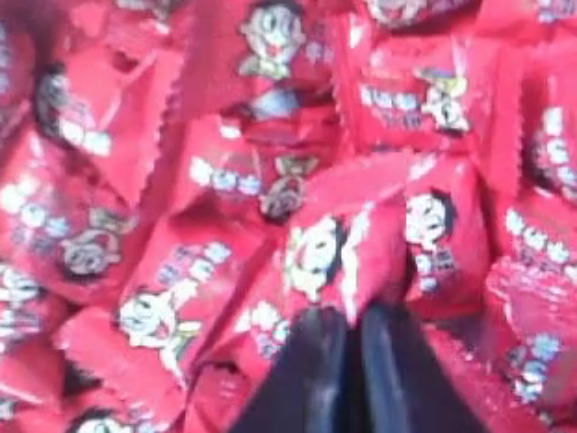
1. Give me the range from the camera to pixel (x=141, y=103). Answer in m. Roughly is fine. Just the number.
0.17
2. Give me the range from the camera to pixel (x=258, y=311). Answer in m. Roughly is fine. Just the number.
0.17
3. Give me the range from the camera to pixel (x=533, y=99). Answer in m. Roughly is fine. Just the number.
0.15
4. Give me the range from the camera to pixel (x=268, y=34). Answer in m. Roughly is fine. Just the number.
0.16
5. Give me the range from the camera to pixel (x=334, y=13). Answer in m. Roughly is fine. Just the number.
0.16
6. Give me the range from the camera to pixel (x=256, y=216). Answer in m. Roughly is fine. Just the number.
0.18
